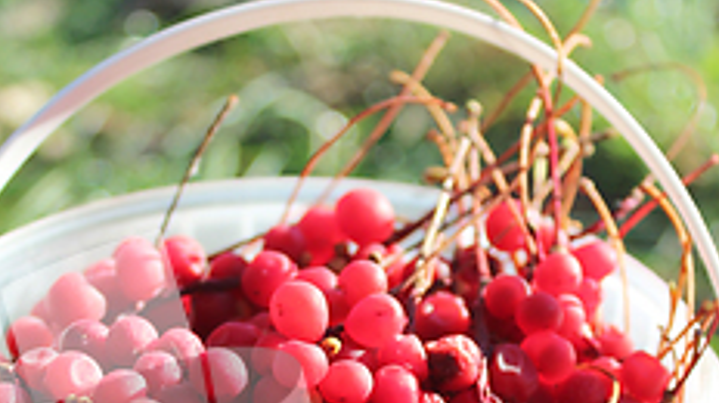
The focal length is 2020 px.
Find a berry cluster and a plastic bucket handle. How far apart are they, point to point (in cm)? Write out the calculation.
Berry cluster: pixel (317, 379), depth ≈ 38.5 cm
Plastic bucket handle: pixel (354, 10), depth ≈ 40.0 cm
Offset across the image ≈ 7.4 cm
Depth offset = 40.0 - 38.5 = 1.5 cm
Total distance = √(offset across the image² + depth offset²) = √(7.4² + 1.5²) = 7.6 cm
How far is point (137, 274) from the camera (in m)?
0.408
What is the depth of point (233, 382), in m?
0.384
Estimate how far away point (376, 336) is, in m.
0.395
